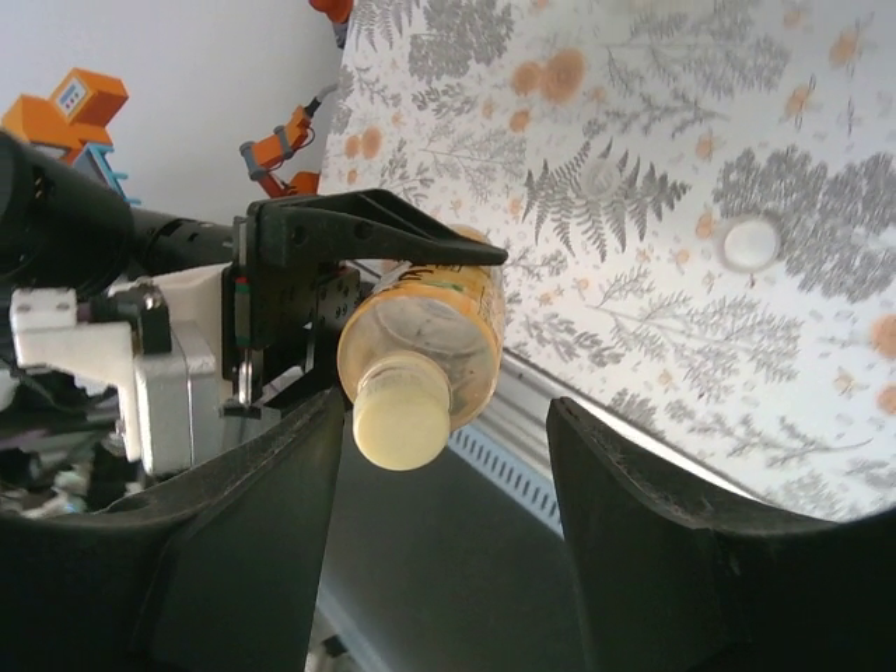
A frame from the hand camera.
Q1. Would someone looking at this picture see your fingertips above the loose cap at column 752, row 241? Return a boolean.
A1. False

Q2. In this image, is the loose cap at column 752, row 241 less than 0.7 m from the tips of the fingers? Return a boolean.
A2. True

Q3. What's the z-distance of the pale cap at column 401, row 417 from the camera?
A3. 0.164 m

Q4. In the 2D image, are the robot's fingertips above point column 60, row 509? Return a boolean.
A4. True

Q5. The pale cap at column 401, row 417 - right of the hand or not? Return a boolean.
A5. False

